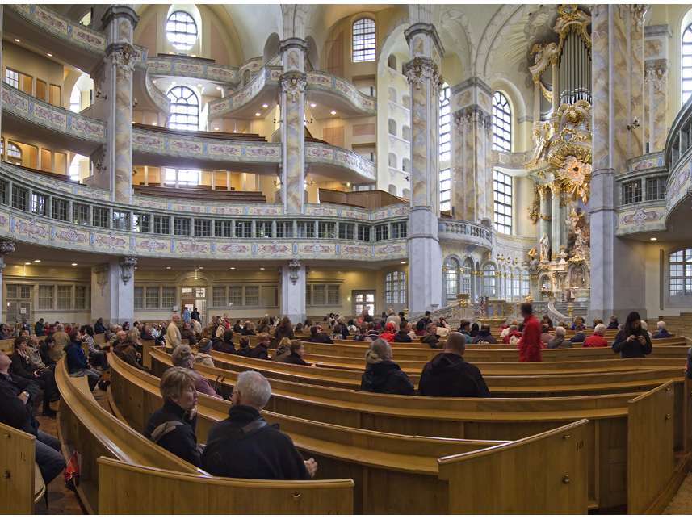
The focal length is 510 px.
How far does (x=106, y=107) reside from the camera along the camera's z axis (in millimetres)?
24188

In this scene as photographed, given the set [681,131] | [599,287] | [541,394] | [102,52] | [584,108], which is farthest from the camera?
[584,108]

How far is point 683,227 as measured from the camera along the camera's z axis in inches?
689

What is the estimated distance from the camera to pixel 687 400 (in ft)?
18.1

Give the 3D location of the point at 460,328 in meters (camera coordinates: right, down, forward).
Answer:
(2.69, 1.63, 11.98)

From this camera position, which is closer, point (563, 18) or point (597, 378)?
point (597, 378)

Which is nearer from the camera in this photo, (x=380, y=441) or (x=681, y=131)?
(x=380, y=441)

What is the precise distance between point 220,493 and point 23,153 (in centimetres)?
2865

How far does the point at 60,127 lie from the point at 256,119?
562 inches

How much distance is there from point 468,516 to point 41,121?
24.2 metres

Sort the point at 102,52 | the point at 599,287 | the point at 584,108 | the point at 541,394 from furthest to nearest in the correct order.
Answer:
1. the point at 584,108
2. the point at 102,52
3. the point at 599,287
4. the point at 541,394

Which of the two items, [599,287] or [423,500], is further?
[599,287]

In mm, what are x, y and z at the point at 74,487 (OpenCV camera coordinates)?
(-2235, 1881, 4153)

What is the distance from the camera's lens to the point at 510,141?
3616 centimetres

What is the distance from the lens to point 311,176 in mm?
33315

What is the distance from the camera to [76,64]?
82.3 ft

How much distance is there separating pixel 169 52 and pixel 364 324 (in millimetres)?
28280

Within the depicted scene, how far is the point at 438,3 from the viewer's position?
2657 cm

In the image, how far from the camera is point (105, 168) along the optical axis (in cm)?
2397

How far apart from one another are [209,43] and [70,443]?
34899 mm

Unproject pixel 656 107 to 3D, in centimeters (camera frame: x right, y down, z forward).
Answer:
(1619, -791, 2671)

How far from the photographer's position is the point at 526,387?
535 centimetres

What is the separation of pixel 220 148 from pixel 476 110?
51.6 ft
